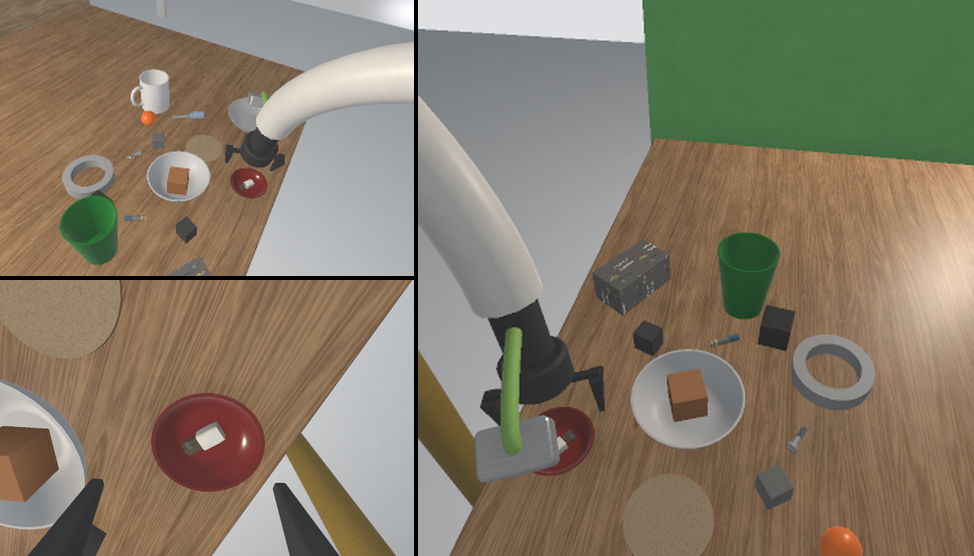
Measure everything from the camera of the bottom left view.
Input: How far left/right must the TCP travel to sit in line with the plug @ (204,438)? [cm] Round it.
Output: That's 1 cm right.
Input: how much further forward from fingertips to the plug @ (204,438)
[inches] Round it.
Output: The plug @ (204,438): 2 in.
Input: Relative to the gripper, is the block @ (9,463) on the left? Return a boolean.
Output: true
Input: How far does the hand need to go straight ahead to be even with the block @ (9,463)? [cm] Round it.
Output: 3 cm in the pointing direction.
